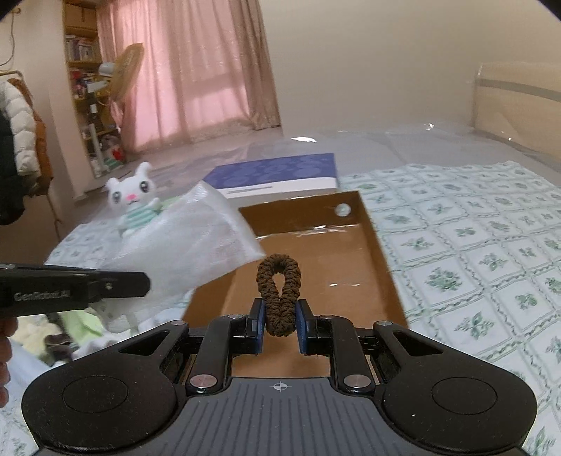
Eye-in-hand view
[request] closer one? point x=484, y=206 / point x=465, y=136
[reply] Point x=484, y=206
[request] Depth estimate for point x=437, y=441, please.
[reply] 3.3 cm
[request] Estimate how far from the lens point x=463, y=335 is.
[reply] 22.6 cm
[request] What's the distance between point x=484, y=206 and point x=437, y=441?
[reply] 58.1 cm
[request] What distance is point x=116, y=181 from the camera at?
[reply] 54.3 cm
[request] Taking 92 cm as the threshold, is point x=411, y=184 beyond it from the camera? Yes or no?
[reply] No
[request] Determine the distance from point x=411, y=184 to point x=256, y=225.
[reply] 38.1 cm
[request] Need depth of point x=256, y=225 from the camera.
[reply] 47.4 cm
